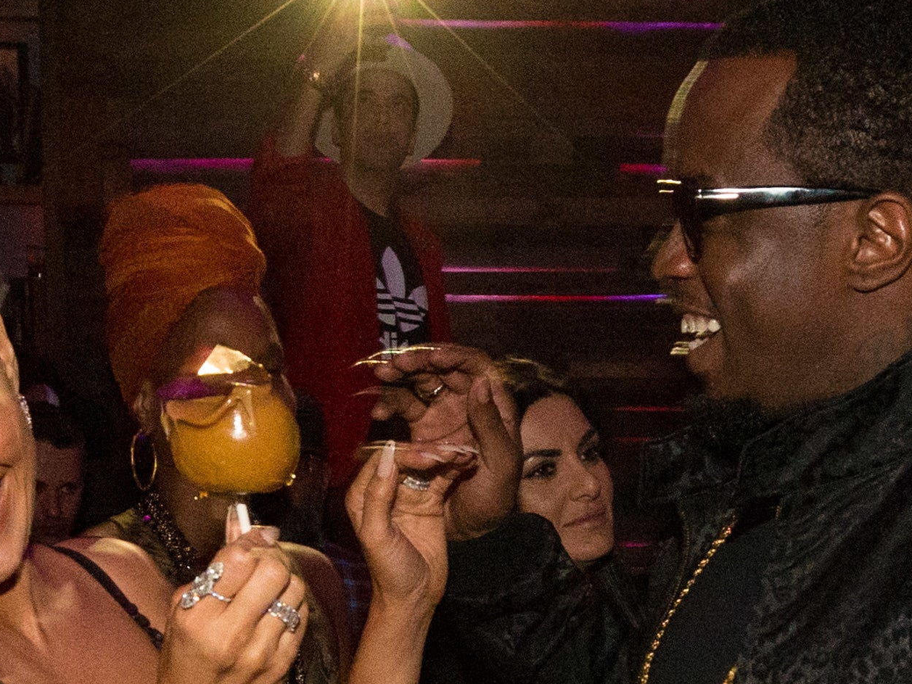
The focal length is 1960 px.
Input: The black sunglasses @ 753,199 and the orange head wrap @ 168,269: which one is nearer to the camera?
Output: black sunglasses
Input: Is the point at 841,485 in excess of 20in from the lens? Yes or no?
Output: yes
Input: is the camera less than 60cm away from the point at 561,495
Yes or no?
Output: no
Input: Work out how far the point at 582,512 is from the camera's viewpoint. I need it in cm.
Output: 148.8
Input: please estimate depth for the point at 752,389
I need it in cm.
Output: 104.4
